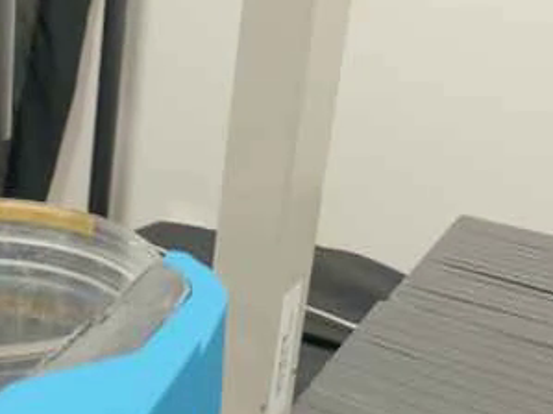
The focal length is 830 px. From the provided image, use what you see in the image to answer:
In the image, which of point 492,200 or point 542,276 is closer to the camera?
point 542,276

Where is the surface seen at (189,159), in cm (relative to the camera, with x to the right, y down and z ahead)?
(-12.0, -6.5, 114.4)

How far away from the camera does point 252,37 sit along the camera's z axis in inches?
9.71

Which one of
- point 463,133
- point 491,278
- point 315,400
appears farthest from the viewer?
point 463,133

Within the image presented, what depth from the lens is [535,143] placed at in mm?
970

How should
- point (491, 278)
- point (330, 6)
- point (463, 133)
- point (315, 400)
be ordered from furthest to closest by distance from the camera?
point (463, 133) > point (491, 278) > point (315, 400) > point (330, 6)

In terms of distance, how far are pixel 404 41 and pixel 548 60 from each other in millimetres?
158

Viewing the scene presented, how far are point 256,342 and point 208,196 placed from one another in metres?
0.88

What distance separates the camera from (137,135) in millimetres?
1170

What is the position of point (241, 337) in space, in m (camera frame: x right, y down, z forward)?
(-0.011, 0.042, 0.272)

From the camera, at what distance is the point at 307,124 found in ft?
0.85

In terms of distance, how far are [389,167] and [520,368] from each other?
0.59 m

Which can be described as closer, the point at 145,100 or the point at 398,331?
the point at 398,331

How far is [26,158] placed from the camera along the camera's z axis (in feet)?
4.07

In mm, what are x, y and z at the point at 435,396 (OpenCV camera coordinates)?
(75, 90, 407)

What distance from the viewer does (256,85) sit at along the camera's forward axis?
250mm

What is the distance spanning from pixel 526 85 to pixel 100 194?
1.938ft

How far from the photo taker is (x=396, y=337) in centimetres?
46.8

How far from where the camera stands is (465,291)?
557 mm

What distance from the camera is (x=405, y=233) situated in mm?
1043

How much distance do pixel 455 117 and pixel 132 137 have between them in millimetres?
450

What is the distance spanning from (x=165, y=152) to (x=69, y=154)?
0.17 metres

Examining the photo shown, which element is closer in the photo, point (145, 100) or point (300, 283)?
point (300, 283)
